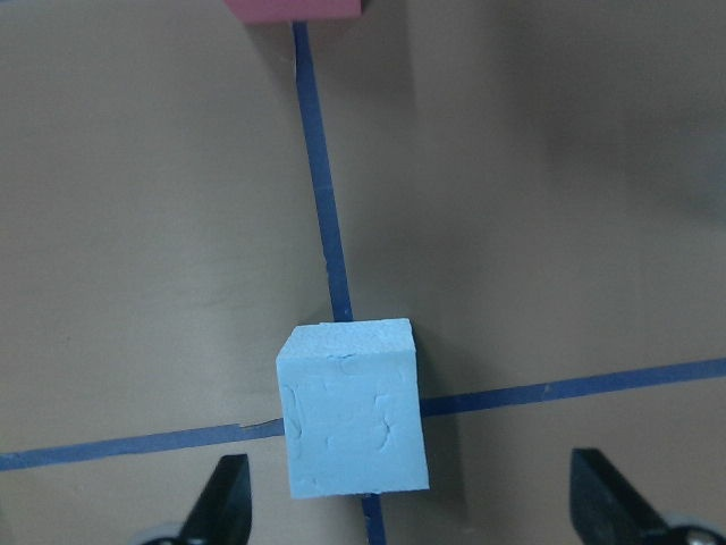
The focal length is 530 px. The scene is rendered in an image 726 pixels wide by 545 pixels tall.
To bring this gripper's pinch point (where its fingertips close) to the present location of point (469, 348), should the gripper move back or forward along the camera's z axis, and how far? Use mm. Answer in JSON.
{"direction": "forward", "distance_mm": 114}

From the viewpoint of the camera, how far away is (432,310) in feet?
0.89

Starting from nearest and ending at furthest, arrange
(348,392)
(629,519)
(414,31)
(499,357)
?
(629,519) → (348,392) → (414,31) → (499,357)

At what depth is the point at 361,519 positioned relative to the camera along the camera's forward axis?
11.39 inches

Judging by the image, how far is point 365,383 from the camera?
21.6 centimetres

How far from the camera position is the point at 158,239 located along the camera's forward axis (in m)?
0.27

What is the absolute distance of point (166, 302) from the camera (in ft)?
0.90

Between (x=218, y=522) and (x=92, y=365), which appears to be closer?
(x=218, y=522)

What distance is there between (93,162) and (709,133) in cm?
30.6

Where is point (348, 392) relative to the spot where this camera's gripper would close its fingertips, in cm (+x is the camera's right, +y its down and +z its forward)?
(-2.0, -0.9, 5.6)

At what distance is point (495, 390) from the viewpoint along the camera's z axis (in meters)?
0.28

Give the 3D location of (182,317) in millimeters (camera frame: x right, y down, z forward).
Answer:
(-96, 22, 274)

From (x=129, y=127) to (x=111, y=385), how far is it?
0.13m

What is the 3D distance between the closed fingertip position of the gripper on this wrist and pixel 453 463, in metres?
0.14

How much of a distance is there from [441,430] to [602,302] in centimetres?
10.7

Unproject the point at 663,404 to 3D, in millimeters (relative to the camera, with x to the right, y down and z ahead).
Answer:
(157, 69, 277)

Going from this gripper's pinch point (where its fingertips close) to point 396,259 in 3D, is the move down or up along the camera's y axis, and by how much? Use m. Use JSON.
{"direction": "up", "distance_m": 0.065}

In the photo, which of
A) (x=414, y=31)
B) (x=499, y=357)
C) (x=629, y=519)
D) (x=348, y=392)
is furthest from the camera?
(x=499, y=357)

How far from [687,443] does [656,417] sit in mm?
23

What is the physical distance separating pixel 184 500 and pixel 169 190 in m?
0.17

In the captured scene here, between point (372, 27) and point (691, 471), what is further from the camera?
point (691, 471)

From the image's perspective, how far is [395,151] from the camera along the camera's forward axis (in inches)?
10.27

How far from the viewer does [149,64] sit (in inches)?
10.10

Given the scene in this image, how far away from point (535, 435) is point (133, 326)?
0.22m

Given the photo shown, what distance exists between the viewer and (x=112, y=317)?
0.28 meters

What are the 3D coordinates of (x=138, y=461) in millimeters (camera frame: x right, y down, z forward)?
(-123, 102, 286)

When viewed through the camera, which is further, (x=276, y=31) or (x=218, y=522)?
(x=276, y=31)
